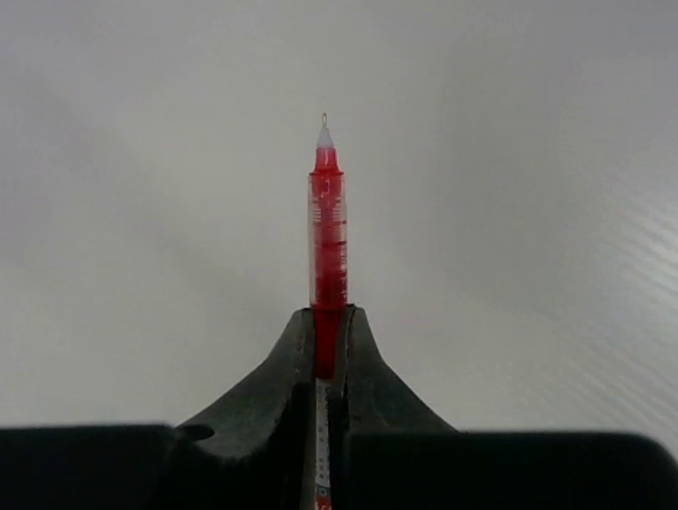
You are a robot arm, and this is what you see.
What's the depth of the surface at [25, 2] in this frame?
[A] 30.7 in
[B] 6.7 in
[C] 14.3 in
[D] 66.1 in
C
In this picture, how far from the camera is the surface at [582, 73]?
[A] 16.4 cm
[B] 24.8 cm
B
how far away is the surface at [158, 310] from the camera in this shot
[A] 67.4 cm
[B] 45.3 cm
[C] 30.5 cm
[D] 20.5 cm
C
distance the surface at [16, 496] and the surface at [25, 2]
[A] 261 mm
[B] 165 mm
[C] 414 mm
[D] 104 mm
C
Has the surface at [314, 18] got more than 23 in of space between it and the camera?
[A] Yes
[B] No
B
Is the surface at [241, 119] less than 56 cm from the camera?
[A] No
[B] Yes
B
